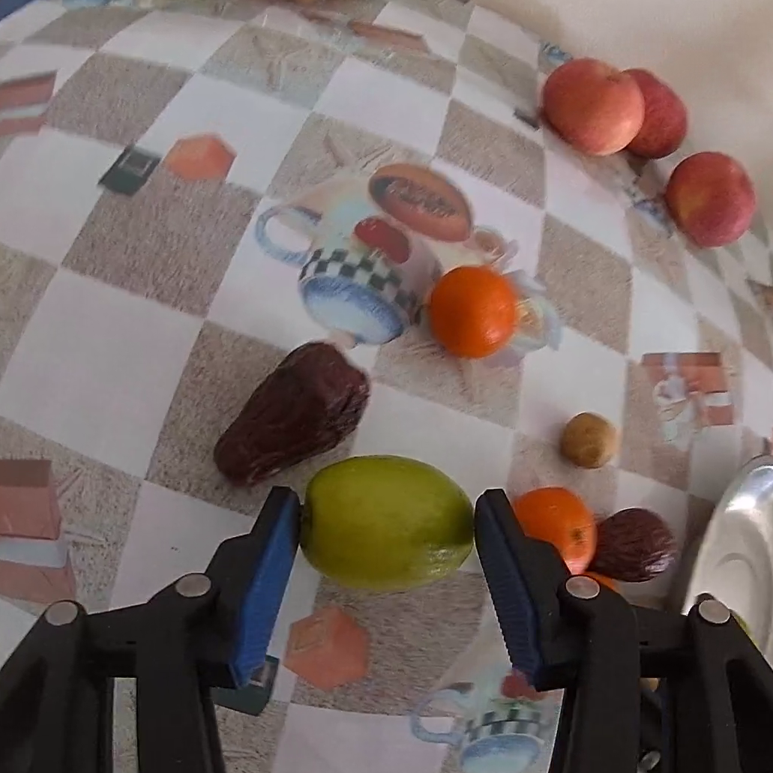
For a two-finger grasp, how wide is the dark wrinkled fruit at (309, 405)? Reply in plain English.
Around 29 millimeters across.
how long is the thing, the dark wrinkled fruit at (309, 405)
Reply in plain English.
It measures roughly 54 millimeters.
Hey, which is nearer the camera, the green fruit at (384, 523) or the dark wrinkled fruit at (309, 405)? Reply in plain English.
The nearer one is the green fruit.
